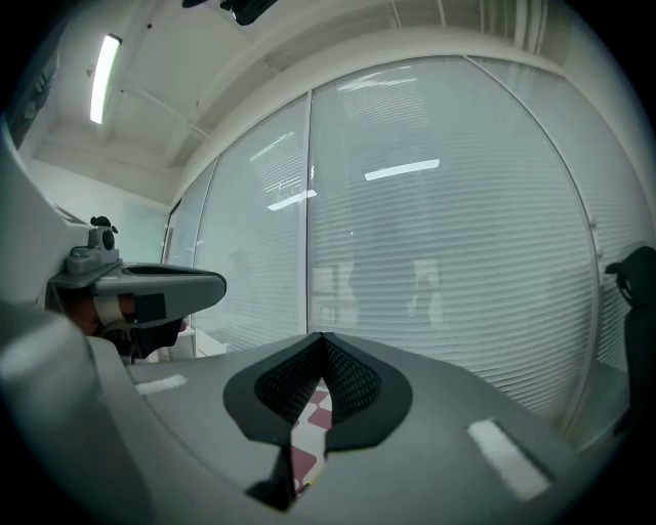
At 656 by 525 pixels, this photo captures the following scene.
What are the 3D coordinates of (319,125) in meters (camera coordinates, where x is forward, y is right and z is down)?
(0.630, -0.045, -0.670)

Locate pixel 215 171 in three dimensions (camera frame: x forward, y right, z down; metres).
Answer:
(1.130, -1.042, -0.813)

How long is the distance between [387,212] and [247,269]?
0.62m

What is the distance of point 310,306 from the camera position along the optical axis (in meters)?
0.50

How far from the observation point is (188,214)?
130.4 centimetres

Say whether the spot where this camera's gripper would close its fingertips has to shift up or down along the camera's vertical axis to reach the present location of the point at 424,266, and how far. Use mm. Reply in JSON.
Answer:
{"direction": "up", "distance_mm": 36}

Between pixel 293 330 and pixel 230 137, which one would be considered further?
pixel 230 137

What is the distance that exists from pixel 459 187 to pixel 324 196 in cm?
44.4

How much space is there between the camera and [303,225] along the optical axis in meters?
0.55

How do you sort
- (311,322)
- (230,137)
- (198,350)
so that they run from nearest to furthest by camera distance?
(311,322) < (198,350) < (230,137)

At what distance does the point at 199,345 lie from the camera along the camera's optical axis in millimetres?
607

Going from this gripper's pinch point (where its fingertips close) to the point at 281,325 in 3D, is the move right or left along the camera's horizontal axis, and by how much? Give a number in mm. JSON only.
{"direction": "left", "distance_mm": 167}

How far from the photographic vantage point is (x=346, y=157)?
1.734 feet

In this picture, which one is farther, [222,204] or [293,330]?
[222,204]

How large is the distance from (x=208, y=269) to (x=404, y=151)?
3.918ft

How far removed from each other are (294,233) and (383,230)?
32.1 centimetres

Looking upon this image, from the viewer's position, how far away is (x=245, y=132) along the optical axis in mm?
1030

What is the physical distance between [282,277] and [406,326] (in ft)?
1.45

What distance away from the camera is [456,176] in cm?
35.1

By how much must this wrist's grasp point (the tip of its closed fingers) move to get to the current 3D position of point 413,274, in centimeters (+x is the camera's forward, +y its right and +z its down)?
(27.3, 23.3, -1.4)

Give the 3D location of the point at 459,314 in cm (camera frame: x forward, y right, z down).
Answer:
(31.1, 33.3, 13.9)

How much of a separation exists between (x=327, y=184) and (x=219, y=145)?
1727 mm

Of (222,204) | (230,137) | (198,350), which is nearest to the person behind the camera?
(198,350)

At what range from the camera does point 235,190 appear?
854mm

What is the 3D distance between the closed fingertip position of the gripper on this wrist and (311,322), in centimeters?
41.3

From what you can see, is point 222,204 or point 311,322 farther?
point 222,204

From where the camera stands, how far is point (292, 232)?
0.58 meters
